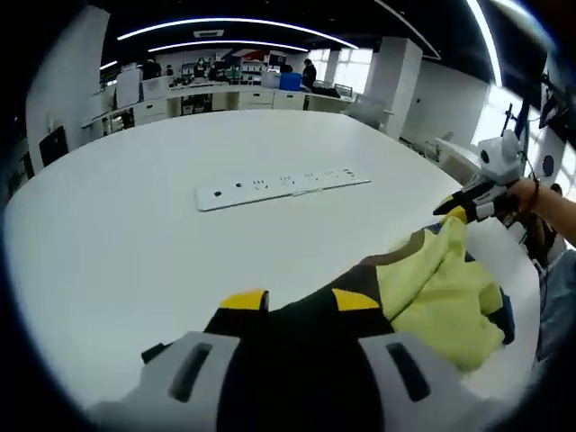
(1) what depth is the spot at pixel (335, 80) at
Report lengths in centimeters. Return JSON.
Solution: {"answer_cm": 492.3}
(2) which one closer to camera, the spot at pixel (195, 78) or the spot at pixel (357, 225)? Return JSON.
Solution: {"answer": "spot at pixel (357, 225)"}
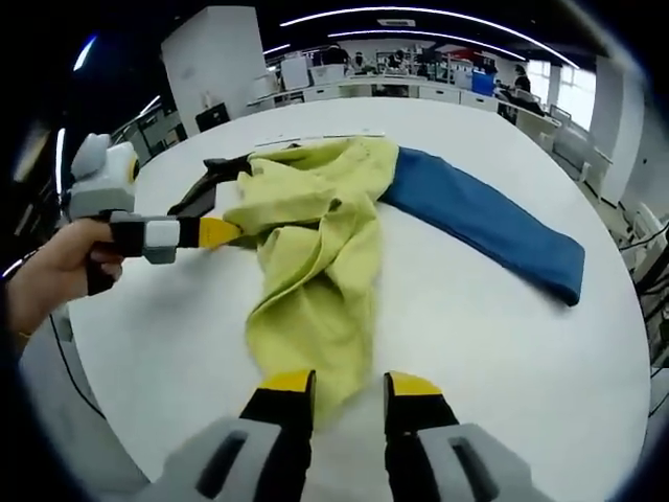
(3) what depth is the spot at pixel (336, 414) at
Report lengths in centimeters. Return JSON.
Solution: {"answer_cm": 10.6}
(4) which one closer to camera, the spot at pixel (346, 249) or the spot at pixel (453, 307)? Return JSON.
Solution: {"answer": "spot at pixel (453, 307)"}
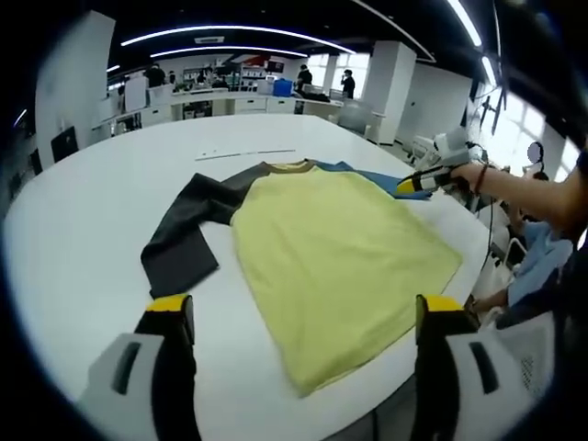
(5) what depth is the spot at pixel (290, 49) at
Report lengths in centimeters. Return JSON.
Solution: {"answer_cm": 492.1}
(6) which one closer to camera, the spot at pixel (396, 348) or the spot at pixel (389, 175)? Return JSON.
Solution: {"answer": "spot at pixel (396, 348)"}
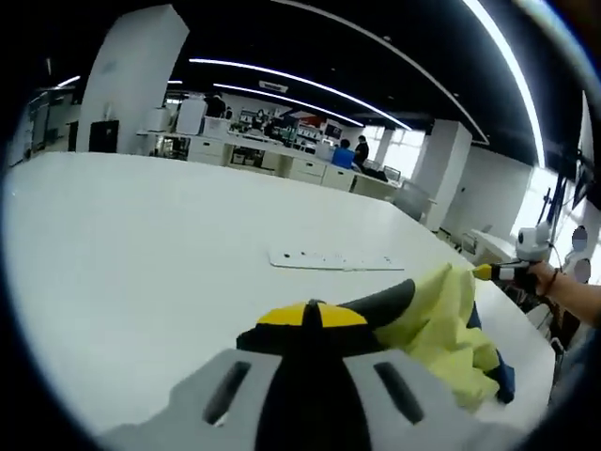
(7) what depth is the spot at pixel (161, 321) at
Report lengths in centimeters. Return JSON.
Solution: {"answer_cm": 13.9}
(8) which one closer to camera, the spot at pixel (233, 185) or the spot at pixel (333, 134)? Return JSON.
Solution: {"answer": "spot at pixel (233, 185)"}
